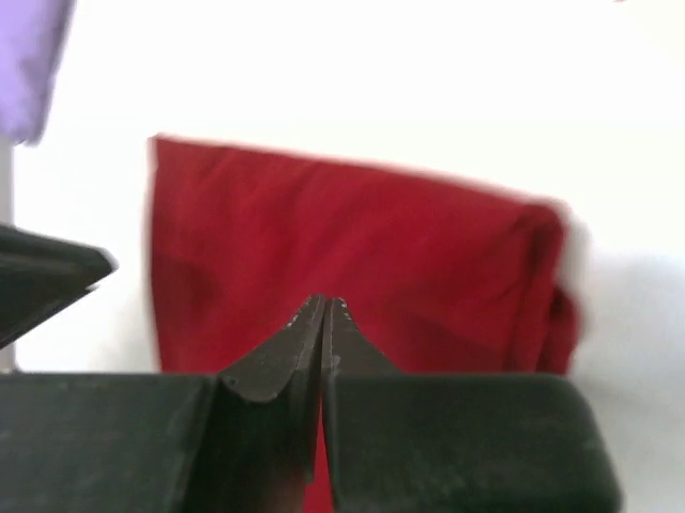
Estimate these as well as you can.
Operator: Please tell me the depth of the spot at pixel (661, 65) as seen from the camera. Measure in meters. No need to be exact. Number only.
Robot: 0.14
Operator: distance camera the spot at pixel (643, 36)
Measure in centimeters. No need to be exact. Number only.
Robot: 14
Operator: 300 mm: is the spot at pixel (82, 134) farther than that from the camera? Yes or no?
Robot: yes
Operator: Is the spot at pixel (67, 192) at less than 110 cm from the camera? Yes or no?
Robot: yes
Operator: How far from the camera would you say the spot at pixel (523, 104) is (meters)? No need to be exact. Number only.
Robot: 0.17
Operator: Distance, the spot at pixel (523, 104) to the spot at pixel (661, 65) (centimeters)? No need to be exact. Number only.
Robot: 4
